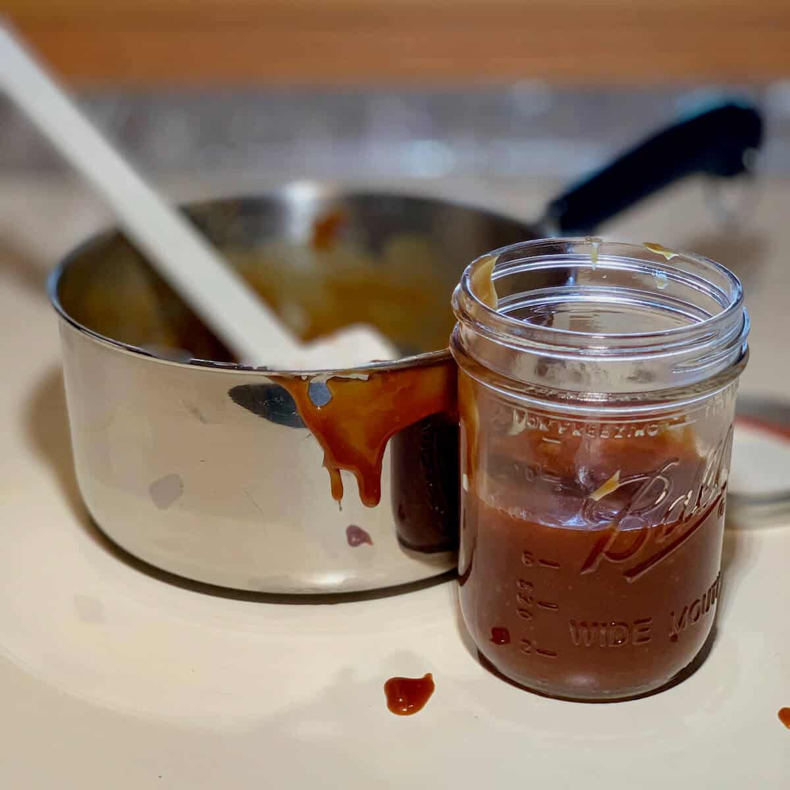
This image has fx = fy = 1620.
1. dist the glass mason jar @ (593, 459) to the jar mouth opening @ (602, 315)? No need to be exact.
I get 6 cm.
2. Straight-line distance, the black pan handle @ (660, 164) to the spot at (699, 132)? No need to be exact.
Roughly 2 cm.
3. Which sits further from the lens, the spot at (208, 208) or the glass mason jar @ (593, 459)?
The spot at (208, 208) is farther.
